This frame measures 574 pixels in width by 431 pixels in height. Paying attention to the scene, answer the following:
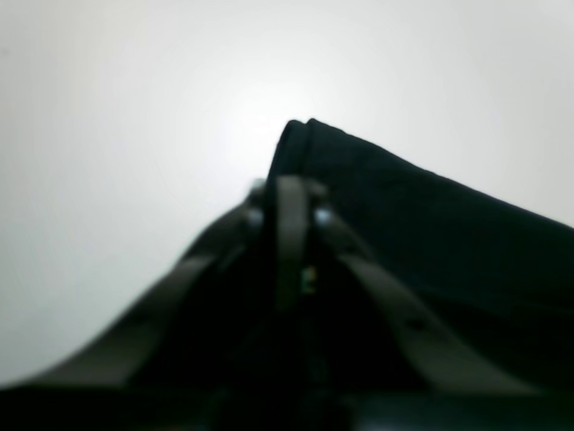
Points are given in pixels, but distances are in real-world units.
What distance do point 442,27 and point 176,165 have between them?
16.1 cm

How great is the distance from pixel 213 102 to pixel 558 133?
18.5cm

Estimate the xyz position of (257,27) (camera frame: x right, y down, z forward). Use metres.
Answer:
(-0.015, -0.093, 0.162)

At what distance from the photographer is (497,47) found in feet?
0.60

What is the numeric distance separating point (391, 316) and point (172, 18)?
16.5 centimetres

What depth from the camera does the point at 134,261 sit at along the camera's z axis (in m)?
0.13

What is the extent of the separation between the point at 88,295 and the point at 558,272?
0.737 ft

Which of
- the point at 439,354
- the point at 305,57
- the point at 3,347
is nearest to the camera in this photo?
the point at 439,354

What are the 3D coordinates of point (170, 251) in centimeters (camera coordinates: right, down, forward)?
(-4.9, 1.5, 13.5)

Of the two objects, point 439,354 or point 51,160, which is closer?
point 439,354

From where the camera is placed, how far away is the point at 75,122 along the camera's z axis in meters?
0.14

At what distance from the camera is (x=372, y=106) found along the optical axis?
0.16 m

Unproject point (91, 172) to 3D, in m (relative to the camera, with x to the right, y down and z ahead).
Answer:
(-0.083, -0.018, 0.136)

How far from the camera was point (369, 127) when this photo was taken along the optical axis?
161 millimetres

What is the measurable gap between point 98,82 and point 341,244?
13.1cm

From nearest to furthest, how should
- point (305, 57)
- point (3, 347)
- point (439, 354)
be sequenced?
point (439, 354) < point (3, 347) < point (305, 57)

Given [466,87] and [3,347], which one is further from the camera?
[466,87]

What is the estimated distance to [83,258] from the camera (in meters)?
0.13

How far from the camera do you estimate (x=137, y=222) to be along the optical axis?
135mm

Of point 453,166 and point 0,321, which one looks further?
point 453,166

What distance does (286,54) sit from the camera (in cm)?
16.2

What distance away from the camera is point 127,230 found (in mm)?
134
